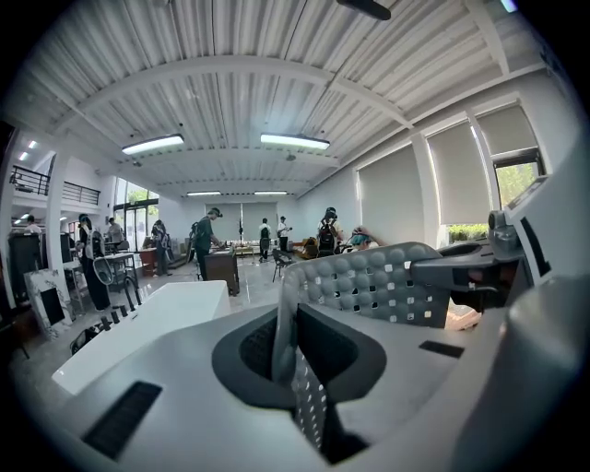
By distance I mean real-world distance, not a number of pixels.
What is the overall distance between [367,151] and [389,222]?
1662mm

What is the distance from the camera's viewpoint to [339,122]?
1.936m

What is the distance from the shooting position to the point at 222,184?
431.0 centimetres

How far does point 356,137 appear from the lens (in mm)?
2349

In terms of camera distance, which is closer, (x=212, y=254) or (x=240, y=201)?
(x=212, y=254)

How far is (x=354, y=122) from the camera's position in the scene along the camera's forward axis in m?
1.910

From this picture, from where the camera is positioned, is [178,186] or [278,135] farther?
[178,186]

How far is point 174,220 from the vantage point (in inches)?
174.20

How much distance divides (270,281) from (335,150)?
130.64 inches

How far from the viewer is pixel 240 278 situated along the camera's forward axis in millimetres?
3141

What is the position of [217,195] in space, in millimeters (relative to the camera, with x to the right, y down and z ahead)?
(-2849, -1501, 4668)

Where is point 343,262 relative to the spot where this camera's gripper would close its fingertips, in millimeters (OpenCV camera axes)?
(57, -19, 68)

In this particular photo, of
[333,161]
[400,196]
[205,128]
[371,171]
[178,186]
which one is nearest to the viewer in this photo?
[205,128]

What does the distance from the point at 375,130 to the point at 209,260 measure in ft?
12.511

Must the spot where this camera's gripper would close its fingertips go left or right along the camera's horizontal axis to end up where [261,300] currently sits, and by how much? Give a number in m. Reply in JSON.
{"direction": "left", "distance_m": 0.542}

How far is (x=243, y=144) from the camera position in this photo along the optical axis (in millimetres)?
2409

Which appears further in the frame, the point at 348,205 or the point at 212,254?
the point at 348,205

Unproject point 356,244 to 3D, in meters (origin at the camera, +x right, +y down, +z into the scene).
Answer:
(0.686, 0.092, 1.473)

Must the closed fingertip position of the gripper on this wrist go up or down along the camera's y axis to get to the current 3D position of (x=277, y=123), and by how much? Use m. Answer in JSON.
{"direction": "up", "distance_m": 1.939}

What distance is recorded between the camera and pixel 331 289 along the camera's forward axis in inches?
6.96

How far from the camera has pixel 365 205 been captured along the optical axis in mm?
3050

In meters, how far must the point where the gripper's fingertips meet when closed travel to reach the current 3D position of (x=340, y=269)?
0.087

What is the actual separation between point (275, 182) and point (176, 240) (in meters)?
4.453

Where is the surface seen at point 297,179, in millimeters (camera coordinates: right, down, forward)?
(102, -2031, 4740)

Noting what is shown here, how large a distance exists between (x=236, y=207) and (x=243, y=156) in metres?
2.560

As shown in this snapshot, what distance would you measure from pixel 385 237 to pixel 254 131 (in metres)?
3.266

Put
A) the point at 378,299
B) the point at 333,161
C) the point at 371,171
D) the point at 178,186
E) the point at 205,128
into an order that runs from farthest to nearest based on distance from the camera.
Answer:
the point at 178,186 → the point at 333,161 → the point at 371,171 → the point at 205,128 → the point at 378,299
